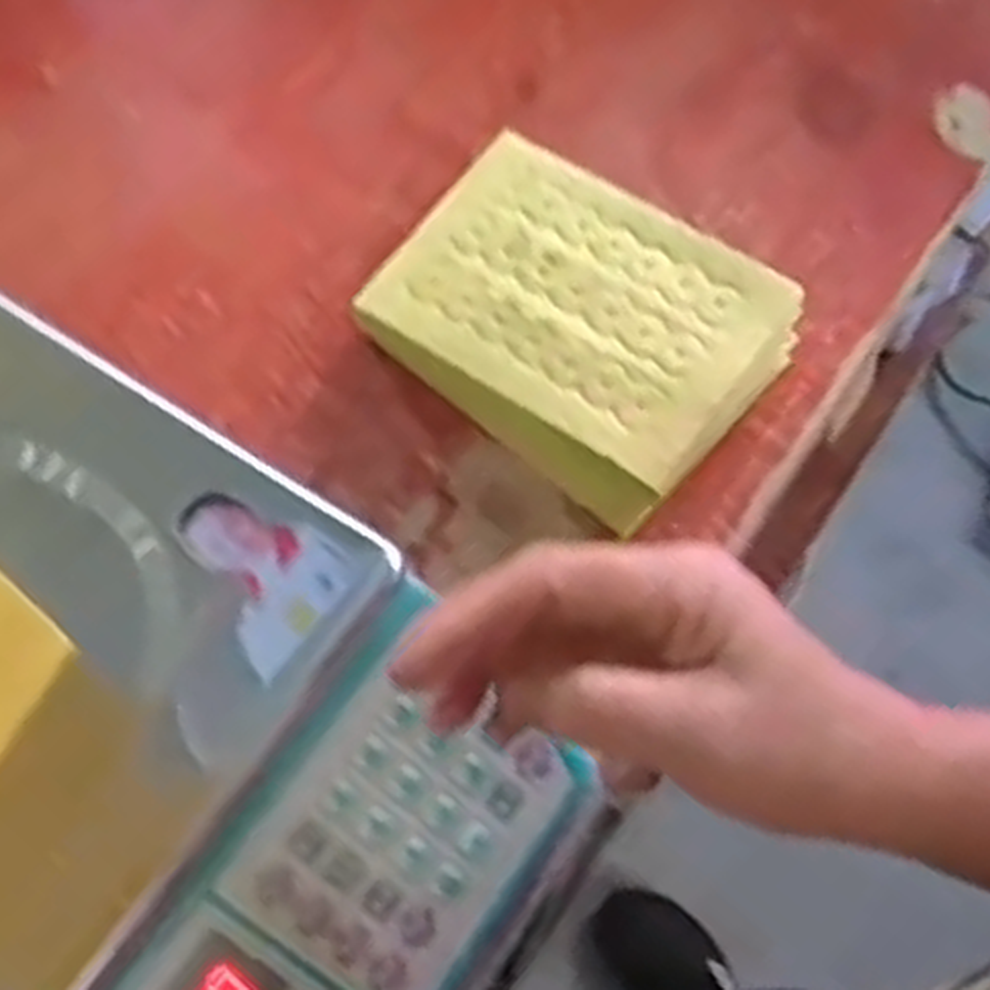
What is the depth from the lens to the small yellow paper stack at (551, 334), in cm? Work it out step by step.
Edges: (443, 195), (732, 427)
Physical size across the line of sight ≈ 16.7 cm
Size in the image = sqrt((732 - 443)^2 + (427 - 195)^2) = 371 px
Focal length ≈ 1340 px
Depth = focal length * physical size / size in the image = 1340 * 16.7 / 371 = 60.3 cm
